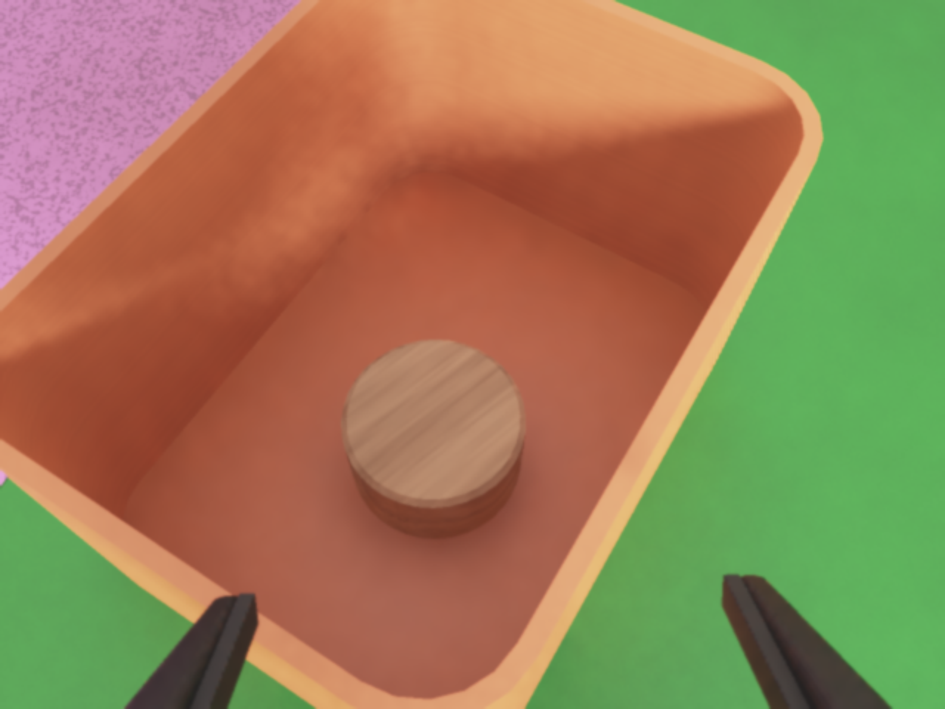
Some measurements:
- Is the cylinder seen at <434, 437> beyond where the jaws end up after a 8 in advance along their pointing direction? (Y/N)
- N
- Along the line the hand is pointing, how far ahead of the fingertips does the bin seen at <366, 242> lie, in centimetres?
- About 15.2 cm along the axis.
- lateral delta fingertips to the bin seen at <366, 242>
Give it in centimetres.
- Looks like 3.1 cm left.
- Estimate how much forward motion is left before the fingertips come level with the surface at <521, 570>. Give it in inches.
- Close to 3.3 in.
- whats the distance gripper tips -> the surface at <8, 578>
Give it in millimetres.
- About 148 mm from the surface at <8, 578>.
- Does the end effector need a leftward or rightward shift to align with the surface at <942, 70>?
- Should be right.
